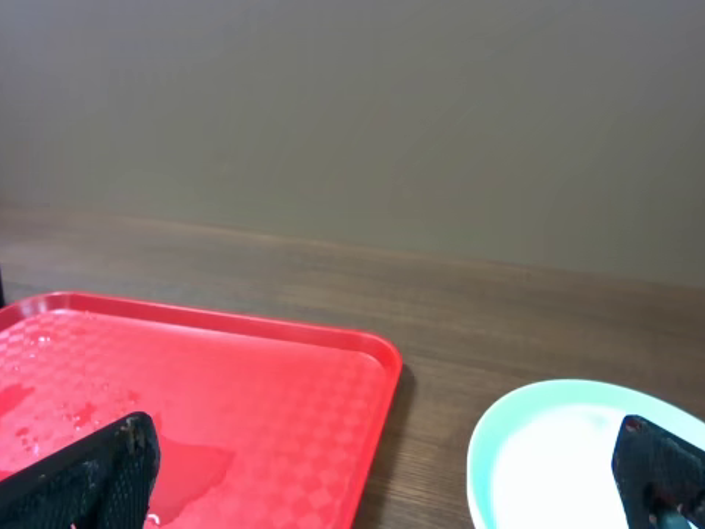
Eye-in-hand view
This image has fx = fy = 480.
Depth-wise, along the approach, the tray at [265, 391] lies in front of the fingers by 23.1 centimetres.
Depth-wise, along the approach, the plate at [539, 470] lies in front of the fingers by 15.6 centimetres.
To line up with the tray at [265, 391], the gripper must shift left.
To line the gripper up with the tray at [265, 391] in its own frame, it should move 9.9 centimetres to the left and 18.1 centimetres down.
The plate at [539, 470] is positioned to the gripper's right.
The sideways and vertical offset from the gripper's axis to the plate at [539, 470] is 10.0 centimetres to the right and 18.3 centimetres down.
